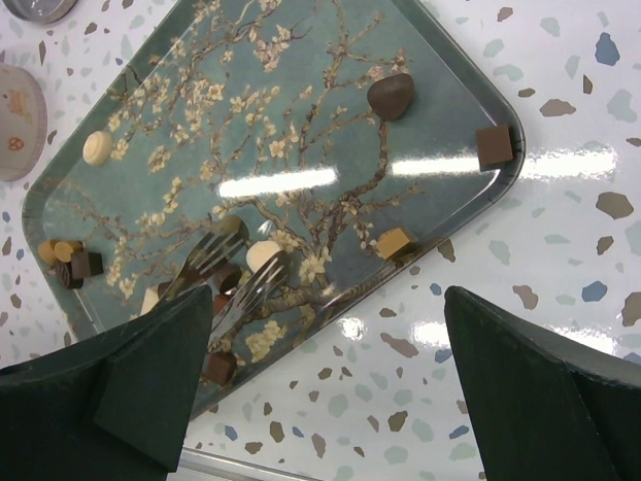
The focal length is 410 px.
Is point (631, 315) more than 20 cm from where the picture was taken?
Yes
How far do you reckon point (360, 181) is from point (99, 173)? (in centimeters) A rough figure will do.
approx 28 cm
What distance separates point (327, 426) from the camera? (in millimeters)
Close to 335 mm.
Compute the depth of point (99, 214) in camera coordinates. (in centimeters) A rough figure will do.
43 cm.
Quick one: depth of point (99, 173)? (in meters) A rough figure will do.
Roughly 0.43 m from the viewpoint.
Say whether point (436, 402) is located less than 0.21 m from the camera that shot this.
No
